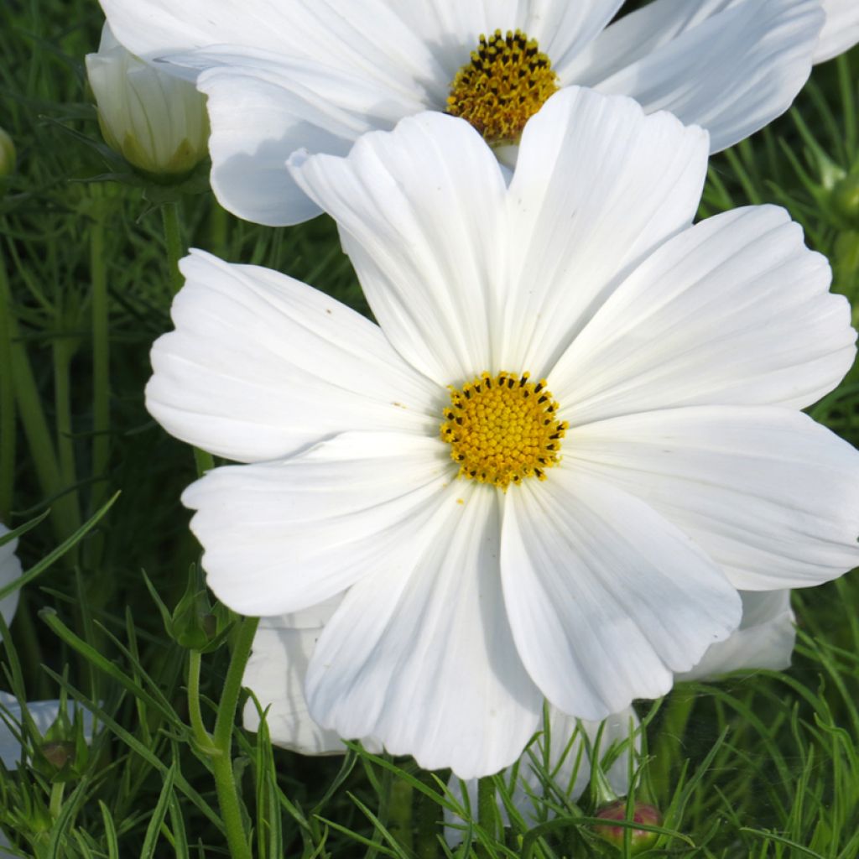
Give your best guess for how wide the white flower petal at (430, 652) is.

2.2 cm

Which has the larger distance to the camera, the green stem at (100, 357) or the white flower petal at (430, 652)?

the green stem

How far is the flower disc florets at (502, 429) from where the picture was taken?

22.0 cm

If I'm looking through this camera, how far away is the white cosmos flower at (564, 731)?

23.9 cm

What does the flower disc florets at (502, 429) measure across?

1.4 cm

